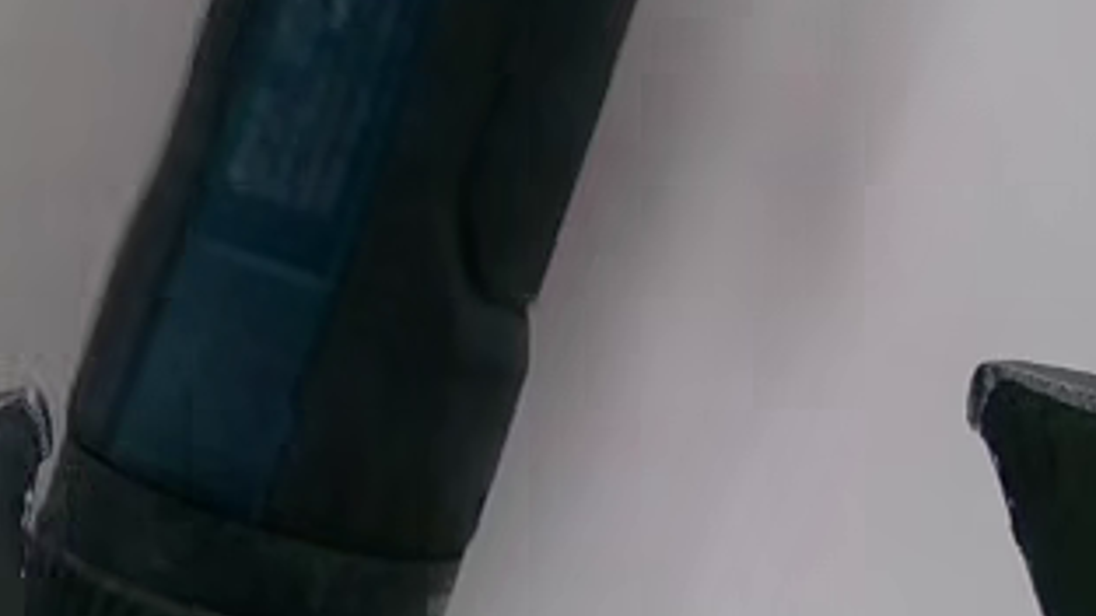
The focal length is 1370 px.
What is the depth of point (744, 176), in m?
0.138
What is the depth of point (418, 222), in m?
0.109
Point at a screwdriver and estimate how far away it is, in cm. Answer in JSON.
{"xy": [386, 40], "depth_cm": 10.6}
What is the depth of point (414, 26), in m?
0.106
